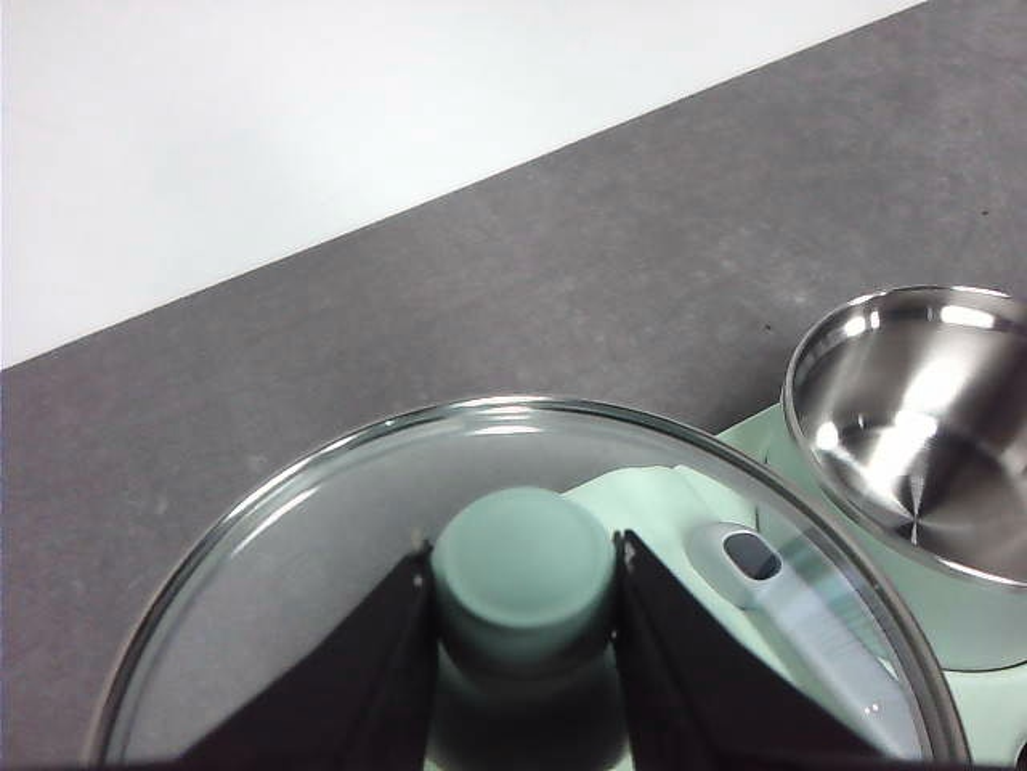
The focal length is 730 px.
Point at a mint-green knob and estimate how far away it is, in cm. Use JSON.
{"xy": [522, 562], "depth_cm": 11.0}
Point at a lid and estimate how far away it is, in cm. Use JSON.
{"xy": [291, 561], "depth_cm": 16.5}
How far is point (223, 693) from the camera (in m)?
0.149
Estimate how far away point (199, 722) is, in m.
0.144
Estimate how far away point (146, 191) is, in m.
0.544
